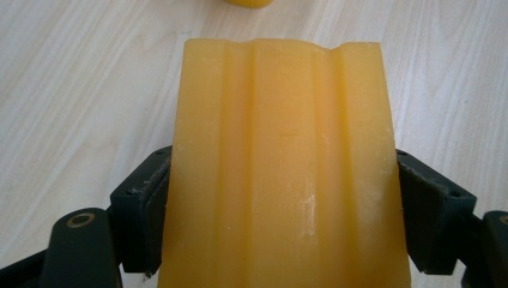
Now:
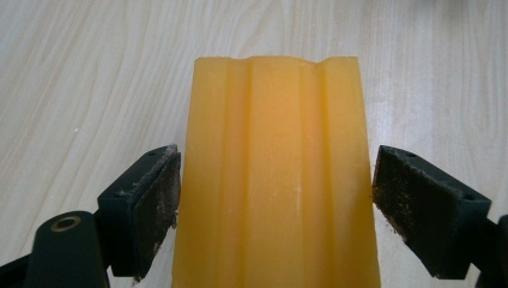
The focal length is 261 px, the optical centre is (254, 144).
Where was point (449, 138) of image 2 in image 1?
out of view
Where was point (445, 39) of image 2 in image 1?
out of view
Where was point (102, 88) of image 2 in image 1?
out of view
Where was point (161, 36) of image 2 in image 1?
out of view
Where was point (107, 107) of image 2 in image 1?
out of view
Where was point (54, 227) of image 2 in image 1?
on the gripper
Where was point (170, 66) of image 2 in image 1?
out of view
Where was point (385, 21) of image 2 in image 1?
out of view
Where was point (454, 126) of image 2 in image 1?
out of view
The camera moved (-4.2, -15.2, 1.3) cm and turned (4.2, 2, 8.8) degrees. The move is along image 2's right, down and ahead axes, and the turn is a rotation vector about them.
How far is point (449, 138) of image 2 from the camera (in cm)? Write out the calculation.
Match in image 1: out of view, so can't triangulate
Depth by eye ≈ 18.7 cm
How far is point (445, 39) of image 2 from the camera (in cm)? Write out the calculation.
Match in image 1: out of view, so can't triangulate
Depth by eye ≈ 21.0 cm
